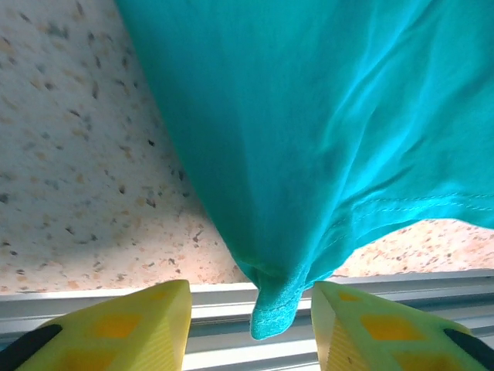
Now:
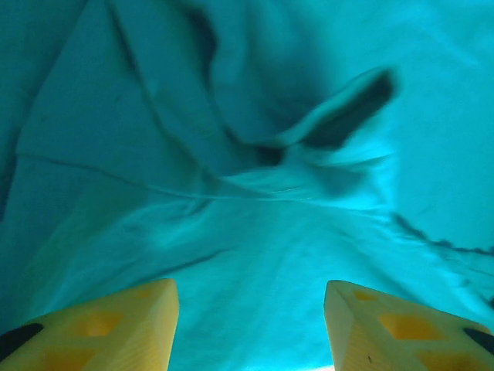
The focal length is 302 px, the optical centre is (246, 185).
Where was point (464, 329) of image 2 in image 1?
on the gripper
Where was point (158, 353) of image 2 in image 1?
on the gripper
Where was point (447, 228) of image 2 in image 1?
out of view
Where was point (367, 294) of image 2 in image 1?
on the gripper
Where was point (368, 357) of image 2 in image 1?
on the gripper
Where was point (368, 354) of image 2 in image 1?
on the gripper
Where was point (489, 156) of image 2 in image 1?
out of view
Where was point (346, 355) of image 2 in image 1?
on the gripper
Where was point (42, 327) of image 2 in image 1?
on the gripper
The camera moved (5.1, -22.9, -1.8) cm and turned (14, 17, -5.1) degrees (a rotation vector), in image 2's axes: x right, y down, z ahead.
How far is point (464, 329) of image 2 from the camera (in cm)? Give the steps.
In image 1: it moves with the camera, so can't triangulate
Estimated depth: about 6.3 cm
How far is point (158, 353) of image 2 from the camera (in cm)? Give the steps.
In image 1: it moves with the camera, so can't triangulate
Estimated depth: about 7.7 cm
